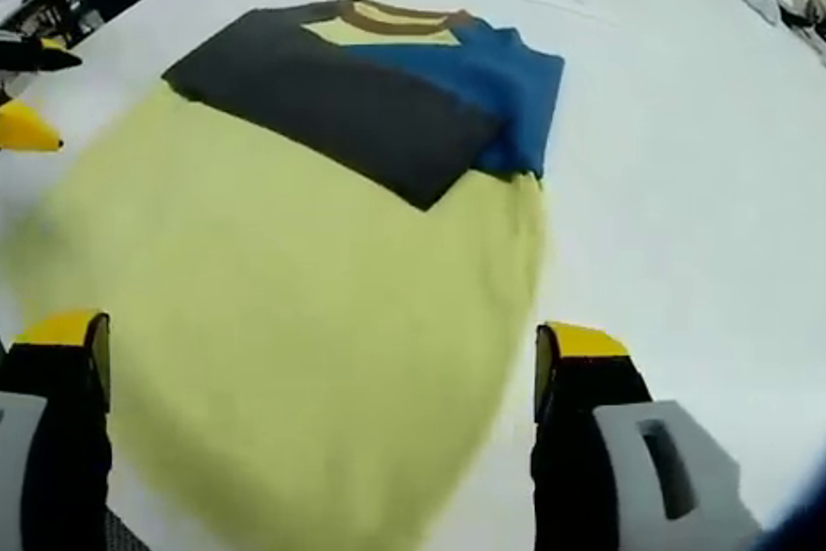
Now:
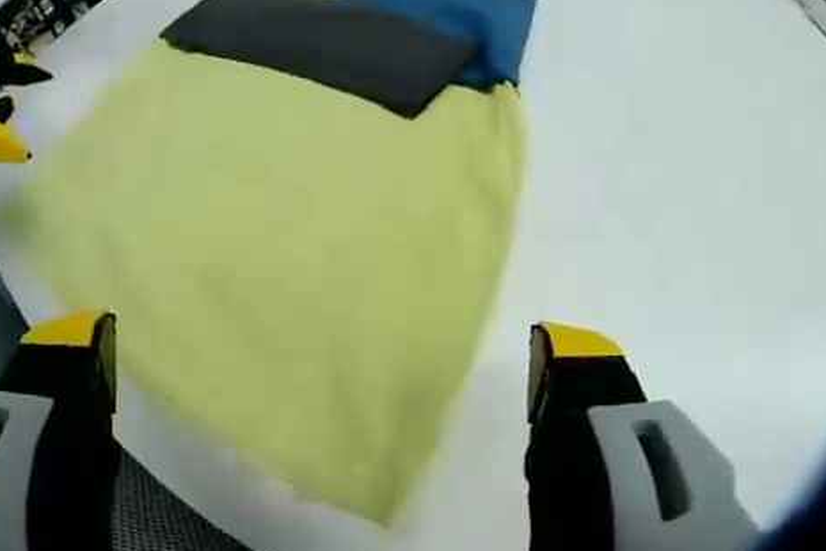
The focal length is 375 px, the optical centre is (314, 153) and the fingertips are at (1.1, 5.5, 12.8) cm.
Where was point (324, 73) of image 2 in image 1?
[334, 146]
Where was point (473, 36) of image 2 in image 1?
[496, 110]
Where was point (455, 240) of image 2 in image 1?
[459, 356]
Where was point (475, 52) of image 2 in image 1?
[497, 130]
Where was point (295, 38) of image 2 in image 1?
[305, 98]
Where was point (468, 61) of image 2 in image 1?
[489, 141]
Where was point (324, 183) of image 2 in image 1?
[326, 281]
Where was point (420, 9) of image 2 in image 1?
[441, 73]
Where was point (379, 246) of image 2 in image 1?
[379, 357]
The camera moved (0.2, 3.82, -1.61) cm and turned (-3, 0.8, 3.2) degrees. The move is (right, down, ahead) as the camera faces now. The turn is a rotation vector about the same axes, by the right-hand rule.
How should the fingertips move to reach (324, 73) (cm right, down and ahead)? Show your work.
Same point in image 1: (334, 146)
Lens distortion: small
Corrected for the turn = (334, 146) rotated by (3, -0.8, -3.2) degrees = (328, 125)
Disparity in y = 125 − 73 = 52 px
Pixels from centre = 125 − 153 = -28 px
Depth = (focal length × move down − pixels from centre × move ahead) / disparity = (375 × 3.82 − (-28) × (-1.61)) / 52 = (1432.5 − 45.08) / 52 = 1387.42 / 52 = 26.7 cm
Right of the camera = (x − centre x) × depth / focal length = (324 − 314) × 26.7 / 375 = 0.7 cm
Down from the camera = (y − centre y) × depth / focal length = (73 − 153) × 26.7 / 375 = -5.7 cm
From the fingertips = (right, down, depth) − fingertips = (0.7, -5.7, 26.7) − (1.1, 5.5, 12.8) = (-0.4, -11.2, 13.9) cm
Would closing now pinch that exact spot? no
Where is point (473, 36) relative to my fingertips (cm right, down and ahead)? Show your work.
Same point in image 1: (496, 110)
Lens distortion: too large to triangulate
Estimated depth ≈ 25.1 cm
Right of the camera ≈ 11.8 cm
Down from the camera ≈ -8.7 cm
From the fingertips = (right, down, depth) − fingertips = (11.8, -8.7, 25.1) − (1.1, 5.5, 12.8) = (10.7, -14.2, 12.3) cm
Would closing now pinch that exact spot? no
